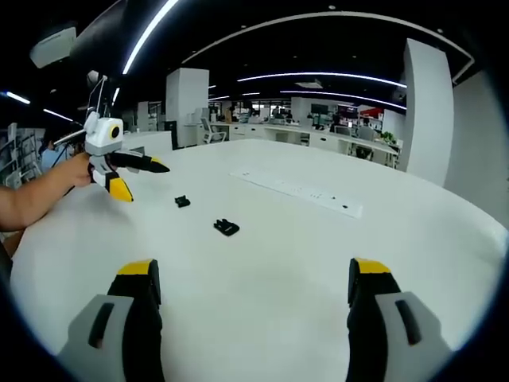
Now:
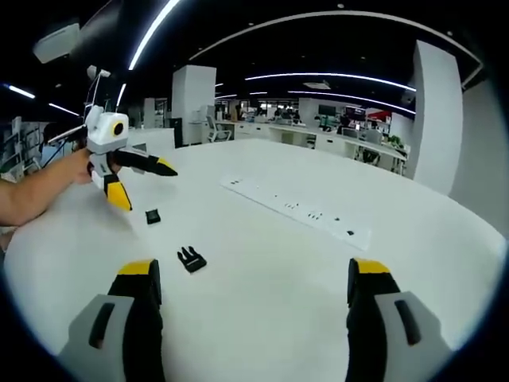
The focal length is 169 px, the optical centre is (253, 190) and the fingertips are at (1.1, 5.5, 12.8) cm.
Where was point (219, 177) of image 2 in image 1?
[220, 173]
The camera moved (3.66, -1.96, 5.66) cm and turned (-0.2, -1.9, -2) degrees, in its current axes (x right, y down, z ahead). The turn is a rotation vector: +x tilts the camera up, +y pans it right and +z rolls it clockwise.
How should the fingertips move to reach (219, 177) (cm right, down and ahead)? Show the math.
Match in image 1: (220, 173)
Lens distortion: small
Without the rotation = (220, 173) rotated by (0.2, 1.9, 2) degrees = (226, 171)
Disparity in x = 226 − 219 = 7 px, too small to triangulate
Depth by eye ≈ 35.9 cm
Right of the camera ≈ -7.5 cm
Down from the camera ≈ -2.7 cm
Offset = (right, down, depth) − fingertips = (-7.5, -2.7, 35.9) − (1.1, 5.5, 12.8) = (-8.6, -8.2, 23.1) cm
Between the fingers? no
